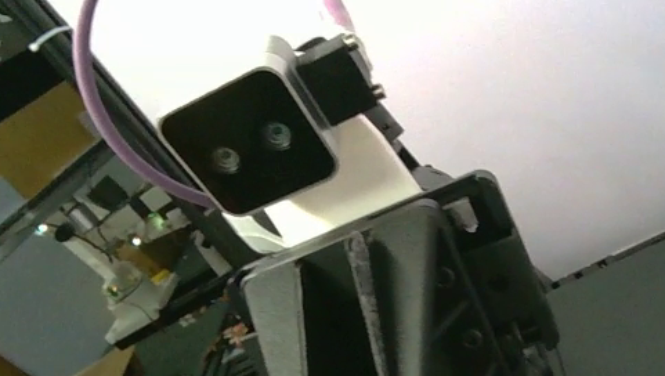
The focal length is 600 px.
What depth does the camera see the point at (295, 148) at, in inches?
7.1in.

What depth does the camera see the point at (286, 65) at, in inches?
6.8in.

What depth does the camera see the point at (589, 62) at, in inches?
23.5in.

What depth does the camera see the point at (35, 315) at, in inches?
131.6in.

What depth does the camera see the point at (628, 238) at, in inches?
26.6in.

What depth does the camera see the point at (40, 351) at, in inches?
134.8in.

